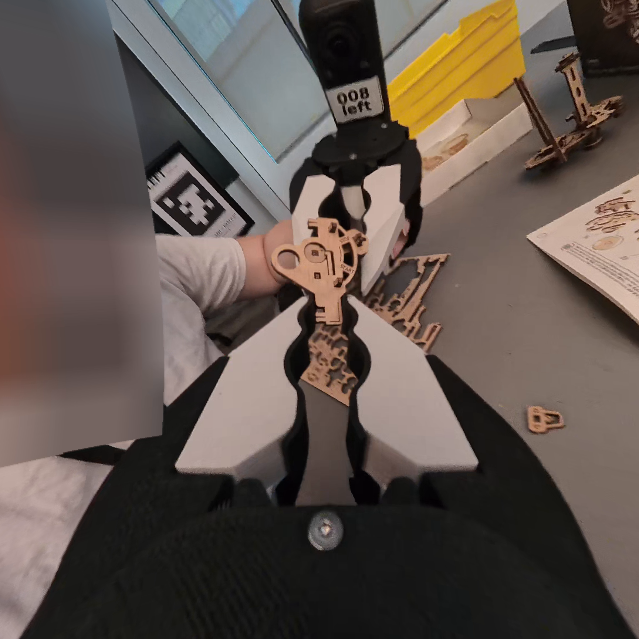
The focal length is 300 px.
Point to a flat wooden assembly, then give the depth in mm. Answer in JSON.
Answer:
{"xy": [321, 267], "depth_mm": 140}

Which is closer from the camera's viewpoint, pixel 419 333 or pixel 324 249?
pixel 324 249

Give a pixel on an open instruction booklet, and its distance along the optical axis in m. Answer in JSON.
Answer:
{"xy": [628, 260], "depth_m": 0.170}

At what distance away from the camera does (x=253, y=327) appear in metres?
2.715

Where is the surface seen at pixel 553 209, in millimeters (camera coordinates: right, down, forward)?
(204, -96, 252)

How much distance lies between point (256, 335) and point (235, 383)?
24mm

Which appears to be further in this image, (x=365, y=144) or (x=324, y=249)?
(x=365, y=144)

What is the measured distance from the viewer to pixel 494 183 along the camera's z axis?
1.096 ft

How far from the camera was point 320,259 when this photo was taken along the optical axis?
5.62 inches

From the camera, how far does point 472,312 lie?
24.1 cm

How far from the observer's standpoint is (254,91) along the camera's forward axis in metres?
2.499

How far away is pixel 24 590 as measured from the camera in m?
0.209

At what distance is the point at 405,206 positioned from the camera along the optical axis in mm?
197

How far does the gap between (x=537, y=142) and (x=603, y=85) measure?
84 millimetres

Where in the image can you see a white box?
(475, 133)

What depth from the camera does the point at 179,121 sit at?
1.316 meters

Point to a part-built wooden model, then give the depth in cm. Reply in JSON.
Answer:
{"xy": [581, 101], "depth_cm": 25.3}

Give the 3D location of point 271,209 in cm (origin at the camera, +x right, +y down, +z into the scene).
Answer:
(-43.5, -102.4, 279.5)

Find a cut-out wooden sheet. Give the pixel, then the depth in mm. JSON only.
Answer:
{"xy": [409, 302], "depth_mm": 298}

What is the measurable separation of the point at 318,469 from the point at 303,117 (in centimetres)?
299.7

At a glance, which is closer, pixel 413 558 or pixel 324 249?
pixel 413 558

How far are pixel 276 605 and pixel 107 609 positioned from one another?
0.078 ft
